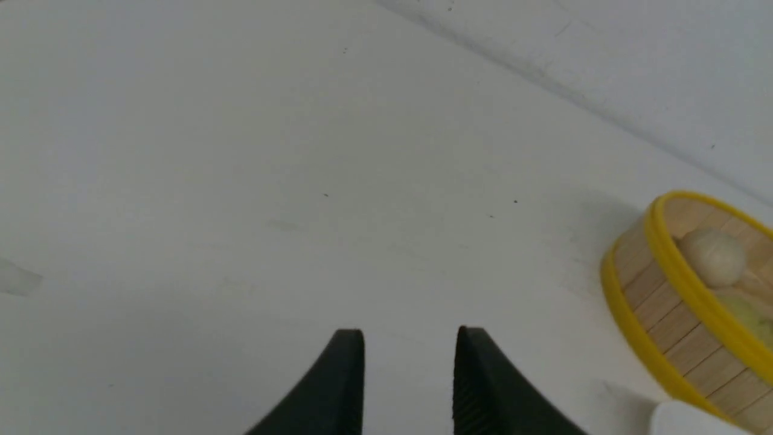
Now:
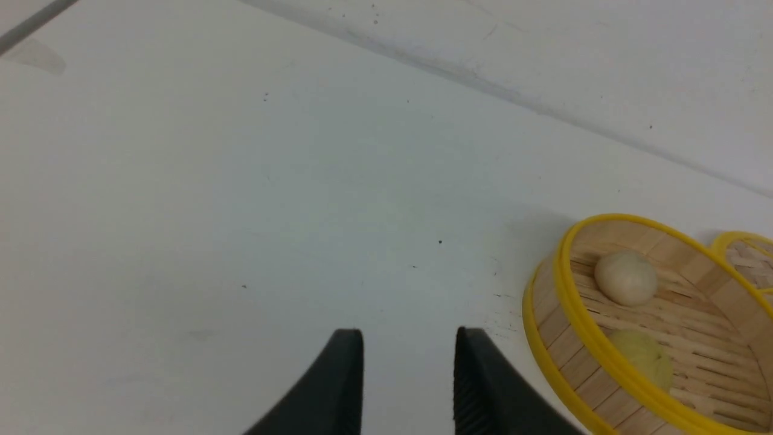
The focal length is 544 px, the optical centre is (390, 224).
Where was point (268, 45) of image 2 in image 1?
[348, 7]
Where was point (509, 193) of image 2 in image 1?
[581, 173]
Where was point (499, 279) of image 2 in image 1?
[577, 242]
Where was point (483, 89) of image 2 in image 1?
[548, 88]
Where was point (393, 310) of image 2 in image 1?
[474, 245]
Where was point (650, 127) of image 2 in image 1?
[711, 149]
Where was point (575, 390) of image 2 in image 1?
[665, 353]
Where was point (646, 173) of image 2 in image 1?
[710, 188]
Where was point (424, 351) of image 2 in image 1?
[507, 287]
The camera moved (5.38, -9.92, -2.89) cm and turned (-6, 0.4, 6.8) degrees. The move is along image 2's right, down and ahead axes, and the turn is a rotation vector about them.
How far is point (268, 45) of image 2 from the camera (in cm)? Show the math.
Match in image 1: (348, 7)
Lens distortion: small
With the camera's turn undone = (348, 7) rotated by (6, -0.4, -6.8) degrees = (312, -55)
Parallax in y = -55 - 45 = -100 px
Pixels from centre = -55 - 224 = -279 px
Depth = (focal length * move down - pixels from centre * move ahead) / parallax = (544 * (-9.92) - (-279) * (-2.89)) / (-100) = (-5396.48 - 806.31) / (-100) = -6202.79 / (-100) = 62.0 cm
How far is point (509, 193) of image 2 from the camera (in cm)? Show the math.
Match in image 1: (581, 173)
Lens distortion: small
With the camera's turn undone = (581, 173) rotated by (6, -0.4, -6.8) degrees = (569, 93)
Parallax in y = 93 - 193 = -100 px
Pixels from centre = 93 - 224 = -131 px
Depth = (focal length * move down - pixels from centre * move ahead) / parallax = (544 * (-9.92) - (-131) * (-2.89)) / (-100) = (-5396.48 - 378.59) / (-100) = -5775.07 / (-100) = 57.8 cm
